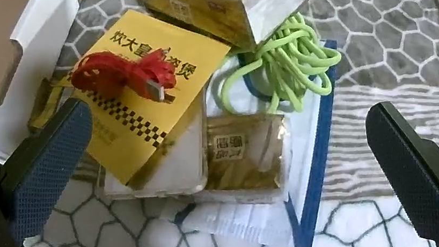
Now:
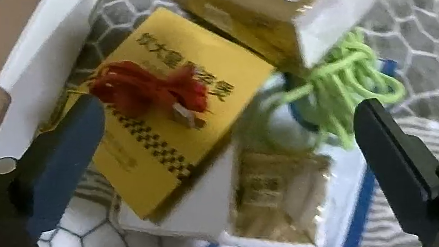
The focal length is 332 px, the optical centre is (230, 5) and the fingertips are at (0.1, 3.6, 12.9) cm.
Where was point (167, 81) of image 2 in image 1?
[139, 63]
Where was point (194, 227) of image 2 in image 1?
[171, 185]
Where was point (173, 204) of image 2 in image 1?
[151, 169]
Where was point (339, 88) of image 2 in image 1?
[286, 59]
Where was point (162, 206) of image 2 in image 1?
[141, 172]
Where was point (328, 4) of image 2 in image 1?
out of view
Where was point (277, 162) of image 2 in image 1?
[239, 123]
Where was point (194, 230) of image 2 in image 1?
[171, 187]
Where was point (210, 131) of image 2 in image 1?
[178, 104]
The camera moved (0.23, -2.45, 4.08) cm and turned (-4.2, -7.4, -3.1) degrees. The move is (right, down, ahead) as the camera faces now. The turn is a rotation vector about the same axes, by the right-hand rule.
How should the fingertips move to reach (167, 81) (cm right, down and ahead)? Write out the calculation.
Match in image 1: (139, 63)
Lens distortion: small
With the camera's turn undone = (139, 63) rotated by (4.2, 7.4, 3.1) degrees = (182, 33)
Parallax in y = 33 - 81 = -48 px
Pixels from centre = 33 - 5 = 28 px
Depth = (focal length * move down - pixels from centre * move ahead) / parallax = (332 * (-2.45) - 28 * 4.08) / (-48) = (-813.4 - 114.24) / (-48) = -927.64 / (-48) = 19.3 cm
Right of the camera ~ -3.8 cm
Down from the camera ~ 4.6 cm
Offset = (right, down, depth) - fingertips = (-3.8, 4.6, 19.3) - (0.1, 3.6, 12.9) = (-3.9, 1.0, 6.4) cm
Between the fingers? no
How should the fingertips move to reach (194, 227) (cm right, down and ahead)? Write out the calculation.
Match in image 1: (171, 185)
Lens distortion: too large to triangulate
Estimated depth ~ 14.7 cm
Right of the camera ~ -1.9 cm
Down from the camera ~ 11.8 cm
Offset = (right, down, depth) - fingertips = (-1.9, 11.8, 14.7) - (0.1, 3.6, 12.9) = (-2.0, 8.2, 1.8) cm
Between the fingers? no
